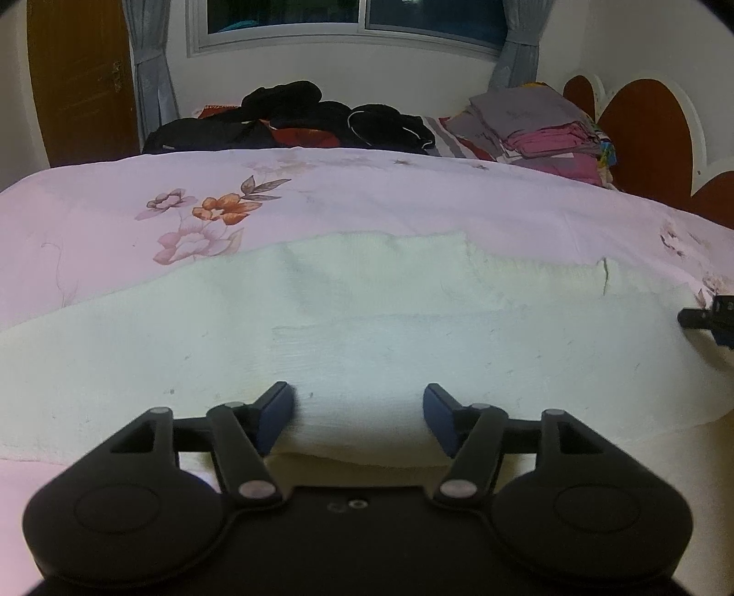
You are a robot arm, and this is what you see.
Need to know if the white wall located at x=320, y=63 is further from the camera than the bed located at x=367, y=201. Yes.
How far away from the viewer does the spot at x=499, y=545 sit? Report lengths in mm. 44
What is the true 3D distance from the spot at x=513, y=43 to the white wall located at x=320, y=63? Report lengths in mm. 980
